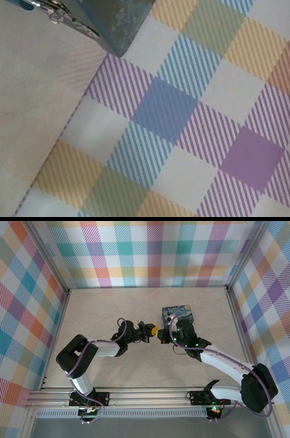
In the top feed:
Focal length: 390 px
Point <104, 166> is how far from the camera? No need to be exact.
The depth is 0.66 metres.
Depth ordering question: point <34, 100> in front of point <57, 10> relative to the camera? True or false?
False.
Report the depth value at point <275, 174>. No need to be exact.
The camera is 0.66 metres from point <275, 174>.
